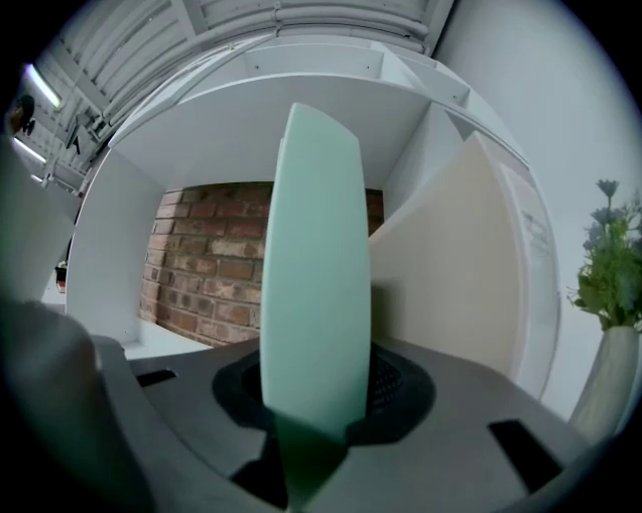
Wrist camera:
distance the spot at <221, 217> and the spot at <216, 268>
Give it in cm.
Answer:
15.7
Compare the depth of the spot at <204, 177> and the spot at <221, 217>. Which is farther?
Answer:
spot at <221, 217>
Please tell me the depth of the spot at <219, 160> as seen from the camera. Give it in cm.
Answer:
28.0
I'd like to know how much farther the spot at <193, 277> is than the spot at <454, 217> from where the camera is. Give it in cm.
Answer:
32.4
